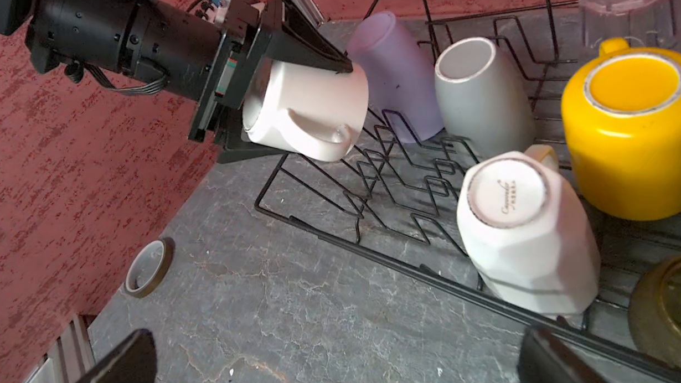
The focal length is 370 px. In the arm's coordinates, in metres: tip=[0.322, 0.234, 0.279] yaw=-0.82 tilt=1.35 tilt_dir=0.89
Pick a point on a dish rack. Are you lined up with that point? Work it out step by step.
Dish rack: at (380, 210)
Going straight down, the gripper lands: below the picture
Gap right in the picture ≈ -0.081 m
Gap up in the picture ≈ 0.244 m
Picture right, in the arm's axes = (cos(yaw), sin(yaw)) = (cos(-0.82), sin(-0.82)) = (0.682, -0.731)
Picture up, in the arm's axes = (-sin(yaw), cos(yaw)) = (0.731, 0.682)
Move = gap right * picture right + gap up * picture up = -0.081 * (0.682, -0.731) + 0.244 * (0.731, 0.682) = (0.123, 0.226) m
Target = tip + move = (0.322, 0.234) + (0.123, 0.226) = (0.445, 0.460) m
Length of the move = sqrt(0.123^2 + 0.226^2) = 0.257 m
Lined up (within 0.02 m)? 0.257 >= 0.02, so no
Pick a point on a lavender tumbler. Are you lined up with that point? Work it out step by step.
Lavender tumbler: at (384, 48)
Going straight down, the gripper lands: below the picture
Gap right in the picture ≈ 0.005 m
Gap up in the picture ≈ 0.298 m
Picture right, in the arm's axes = (cos(yaw), sin(yaw)) = (cos(-0.82), sin(-0.82)) = (0.682, -0.731)
Picture up, in the arm's axes = (-sin(yaw), cos(yaw)) = (0.731, 0.682)
Move = gap right * picture right + gap up * picture up = 0.005 * (0.682, -0.731) + 0.298 * (0.731, 0.682) = (0.221, 0.200) m
Target = tip + move = (0.322, 0.234) + (0.221, 0.200) = (0.543, 0.434) m
Length of the move = sqrt(0.221^2 + 0.200^2) = 0.298 m
Lined up (within 0.02 m)? 0.298 >= 0.02, so no
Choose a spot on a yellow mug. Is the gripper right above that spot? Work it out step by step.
Yellow mug: at (639, 97)
Going straight down, the gripper lands: below the picture
Gap right in the picture ≈ 0.148 m
Gap up in the picture ≈ 0.149 m
Picture right, in the arm's axes = (cos(yaw), sin(yaw)) = (cos(-0.82), sin(-0.82)) = (0.682, -0.731)
Picture up, in the arm's axes = (-sin(yaw), cos(yaw)) = (0.731, 0.682)
Move = gap right * picture right + gap up * picture up = 0.148 * (0.682, -0.731) + 0.149 * (0.731, 0.682) = (0.210, -0.007) m
Target = tip + move = (0.322, 0.234) + (0.210, -0.007) = (0.532, 0.227) m
Length of the move = sqrt(0.210^2 + (-0.007)^2) = 0.210 m
Lined up (within 0.02 m)? 0.210 >= 0.02, so no
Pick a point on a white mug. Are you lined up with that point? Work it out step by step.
White mug: at (303, 106)
Going straight down, the gripper lands: below the picture
Gap right in the picture ≈ -0.049 m
Gap up in the picture ≈ 0.183 m
Picture right, in the arm's axes = (cos(yaw), sin(yaw)) = (cos(-0.82), sin(-0.82)) = (0.682, -0.731)
Picture up, in the arm's axes = (-sin(yaw), cos(yaw)) = (0.731, 0.682)
Move = gap right * picture right + gap up * picture up = -0.049 * (0.682, -0.731) + 0.183 * (0.731, 0.682) = (0.100, 0.161) m
Target = tip + move = (0.322, 0.234) + (0.100, 0.161) = (0.422, 0.395) m
Length of the move = sqrt(0.100^2 + 0.161^2) = 0.190 m
Lined up (within 0.02 m)? 0.190 >= 0.02, so no
